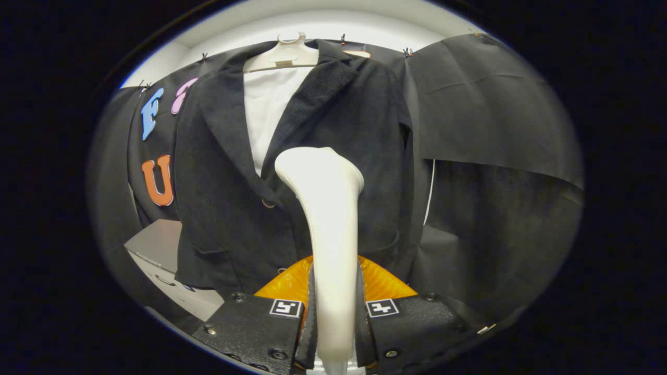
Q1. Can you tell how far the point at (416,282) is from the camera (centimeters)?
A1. 76.5 cm

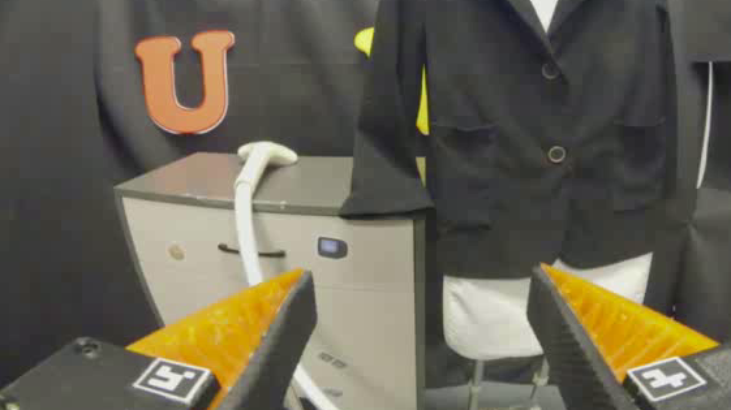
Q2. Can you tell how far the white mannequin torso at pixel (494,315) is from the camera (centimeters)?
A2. 57.5 cm

